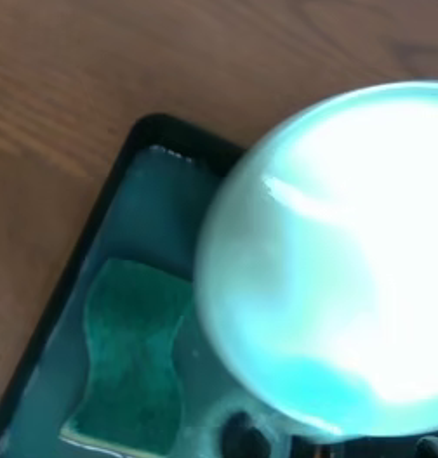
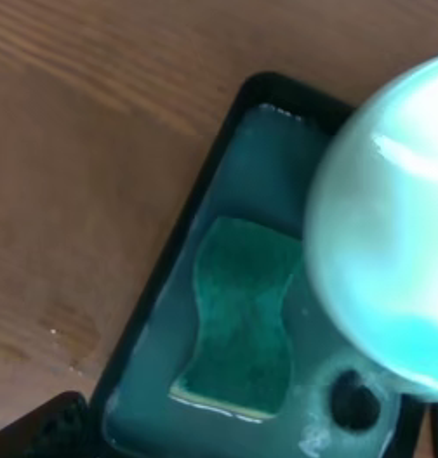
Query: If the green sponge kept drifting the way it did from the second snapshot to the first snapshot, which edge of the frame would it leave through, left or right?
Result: Left
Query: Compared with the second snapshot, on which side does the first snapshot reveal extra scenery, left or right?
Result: Right
